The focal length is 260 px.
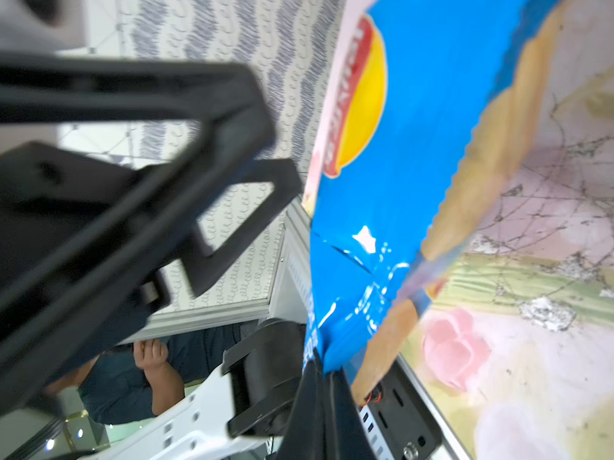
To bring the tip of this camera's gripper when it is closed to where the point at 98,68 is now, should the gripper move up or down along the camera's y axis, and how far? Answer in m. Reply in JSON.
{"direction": "up", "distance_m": 0.076}

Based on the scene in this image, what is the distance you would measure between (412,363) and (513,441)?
0.087 meters

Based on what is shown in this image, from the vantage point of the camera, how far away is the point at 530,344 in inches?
6.30

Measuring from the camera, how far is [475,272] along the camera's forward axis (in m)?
0.191

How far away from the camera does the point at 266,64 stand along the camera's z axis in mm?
383

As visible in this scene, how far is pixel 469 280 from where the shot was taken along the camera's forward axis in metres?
0.196

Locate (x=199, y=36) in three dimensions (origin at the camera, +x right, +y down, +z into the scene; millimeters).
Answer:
(-139, -234, 338)

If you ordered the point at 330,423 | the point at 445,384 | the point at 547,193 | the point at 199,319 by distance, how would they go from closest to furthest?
the point at 330,423 < the point at 547,193 < the point at 445,384 < the point at 199,319

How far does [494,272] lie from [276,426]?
20.4 centimetres

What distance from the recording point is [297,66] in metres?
0.399

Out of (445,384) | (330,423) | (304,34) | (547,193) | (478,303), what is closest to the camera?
(330,423)

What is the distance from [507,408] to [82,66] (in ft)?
0.861

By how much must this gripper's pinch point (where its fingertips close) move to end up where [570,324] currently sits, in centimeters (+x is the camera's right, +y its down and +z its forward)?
(14.7, 0.3, 4.6)

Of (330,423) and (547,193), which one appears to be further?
(547,193)

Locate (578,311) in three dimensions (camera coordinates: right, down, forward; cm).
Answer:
(15.5, 4.3, 13.9)

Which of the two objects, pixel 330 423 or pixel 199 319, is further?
pixel 199 319

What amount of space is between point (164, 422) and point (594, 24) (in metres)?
0.394

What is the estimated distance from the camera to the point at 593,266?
133mm

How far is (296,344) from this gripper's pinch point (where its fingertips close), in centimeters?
15.9

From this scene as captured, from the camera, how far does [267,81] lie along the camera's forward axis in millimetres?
395

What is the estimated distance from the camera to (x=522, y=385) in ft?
0.542

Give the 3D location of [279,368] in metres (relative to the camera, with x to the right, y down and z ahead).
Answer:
(-0.022, 0.111, 0.224)

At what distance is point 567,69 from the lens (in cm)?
13.9

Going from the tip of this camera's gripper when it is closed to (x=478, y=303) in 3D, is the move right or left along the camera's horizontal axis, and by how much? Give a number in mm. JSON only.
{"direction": "right", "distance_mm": 124}

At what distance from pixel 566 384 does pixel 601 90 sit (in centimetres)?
15.6

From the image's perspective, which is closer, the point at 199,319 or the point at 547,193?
the point at 547,193

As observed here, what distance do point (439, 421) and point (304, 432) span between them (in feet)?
0.743
